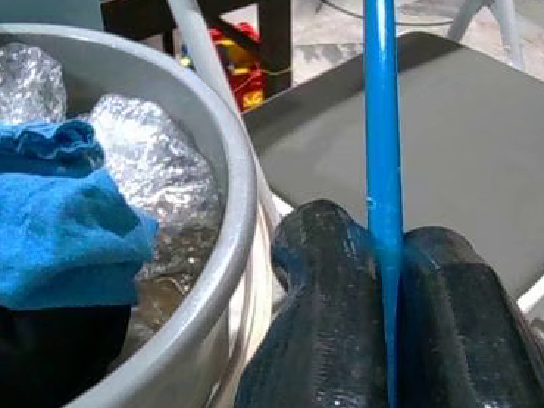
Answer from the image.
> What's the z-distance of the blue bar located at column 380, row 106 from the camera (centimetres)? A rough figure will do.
Looks like 11 cm.
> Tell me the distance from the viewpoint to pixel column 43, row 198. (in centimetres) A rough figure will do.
Close to 27 cm.
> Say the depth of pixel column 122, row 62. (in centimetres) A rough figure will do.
Pixel column 122, row 62 sits about 44 cm away.
